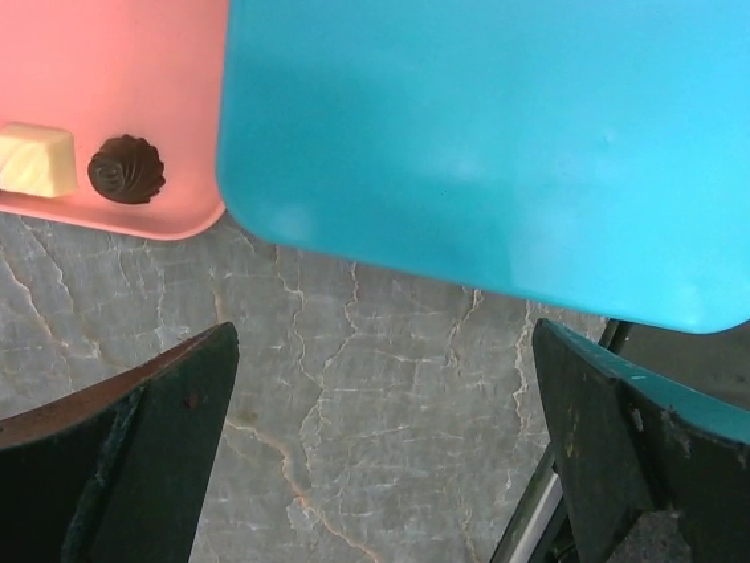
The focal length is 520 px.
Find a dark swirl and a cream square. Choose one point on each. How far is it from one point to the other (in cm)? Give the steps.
Dark swirl: pixel (125, 171), depth ≈ 20.6 cm
Cream square: pixel (33, 155), depth ≈ 20.6 cm
Gap in the image plane ≈ 3.8 cm
Depth gap = 20.6 − 20.6 = 0.0 cm
Total distance = √(gap in the image plane² + depth gap²) = √(3.8² + 0.0²) = 3.8 cm
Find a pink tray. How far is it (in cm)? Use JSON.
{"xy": [96, 43], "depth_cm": 20.1}
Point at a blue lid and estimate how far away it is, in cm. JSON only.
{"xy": [566, 126], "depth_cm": 13.7}
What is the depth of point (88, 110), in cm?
21.2
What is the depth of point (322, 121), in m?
0.139
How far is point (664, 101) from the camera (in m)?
0.134
